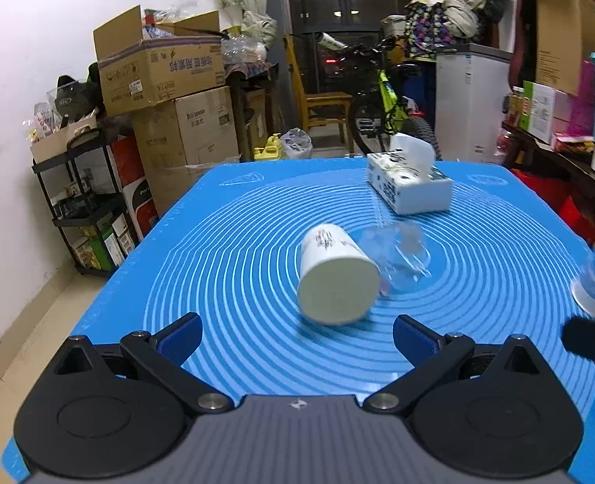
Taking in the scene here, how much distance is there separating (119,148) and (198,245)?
0.874 metres

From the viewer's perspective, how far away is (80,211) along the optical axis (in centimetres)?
88.3

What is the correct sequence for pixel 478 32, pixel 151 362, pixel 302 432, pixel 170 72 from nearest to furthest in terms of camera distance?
pixel 302 432, pixel 151 362, pixel 170 72, pixel 478 32

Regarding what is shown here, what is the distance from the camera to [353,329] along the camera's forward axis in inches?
9.38

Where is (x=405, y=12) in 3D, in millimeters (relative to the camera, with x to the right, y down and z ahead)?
(839, -1805, 1638)

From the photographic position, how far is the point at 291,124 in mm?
2150

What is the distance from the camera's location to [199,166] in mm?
1010

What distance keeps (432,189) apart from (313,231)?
0.655 feet

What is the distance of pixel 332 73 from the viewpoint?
2.710 meters

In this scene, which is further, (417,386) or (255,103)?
(255,103)

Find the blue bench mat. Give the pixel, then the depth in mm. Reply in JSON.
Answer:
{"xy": [229, 241], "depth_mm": 370}

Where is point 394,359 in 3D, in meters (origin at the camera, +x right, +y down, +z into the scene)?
(0.076, 0.092, 0.207)

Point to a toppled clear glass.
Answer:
(402, 257)

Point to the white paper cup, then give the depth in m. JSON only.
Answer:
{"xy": [336, 274], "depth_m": 0.220}

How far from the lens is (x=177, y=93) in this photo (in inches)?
33.54

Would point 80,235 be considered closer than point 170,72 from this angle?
No

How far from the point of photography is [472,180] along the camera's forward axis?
481 mm

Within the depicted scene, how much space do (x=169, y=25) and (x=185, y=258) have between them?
3.971 feet

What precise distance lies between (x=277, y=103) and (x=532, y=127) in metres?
1.625

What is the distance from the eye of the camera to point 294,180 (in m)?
0.519
